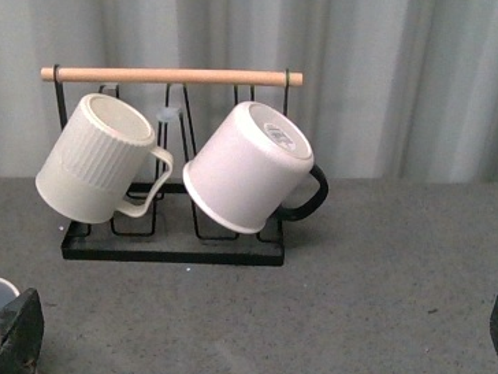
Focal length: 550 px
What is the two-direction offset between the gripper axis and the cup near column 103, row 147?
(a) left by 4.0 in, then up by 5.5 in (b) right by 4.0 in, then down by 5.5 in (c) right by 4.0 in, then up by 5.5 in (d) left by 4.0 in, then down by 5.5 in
d
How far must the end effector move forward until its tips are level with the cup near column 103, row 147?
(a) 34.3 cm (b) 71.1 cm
a
